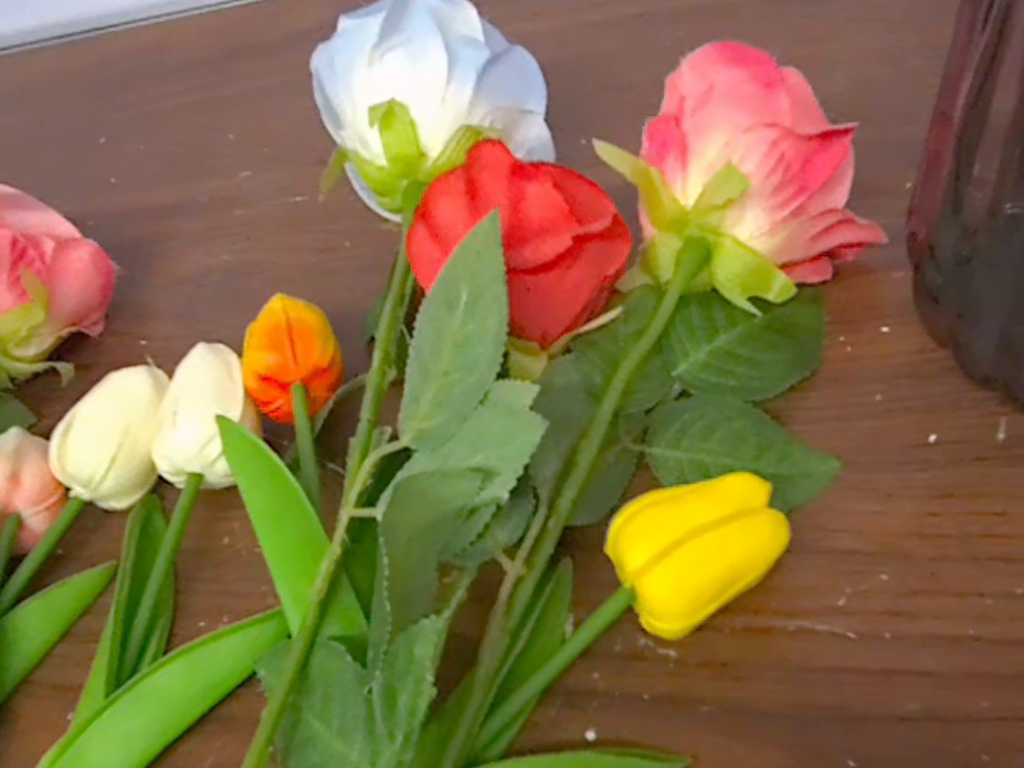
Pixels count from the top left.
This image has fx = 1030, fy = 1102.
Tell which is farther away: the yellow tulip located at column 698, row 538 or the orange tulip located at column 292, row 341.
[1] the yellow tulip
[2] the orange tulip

2

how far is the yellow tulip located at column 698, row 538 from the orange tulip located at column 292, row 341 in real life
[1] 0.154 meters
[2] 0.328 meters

1

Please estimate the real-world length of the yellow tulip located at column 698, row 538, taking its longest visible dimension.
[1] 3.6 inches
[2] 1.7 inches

2

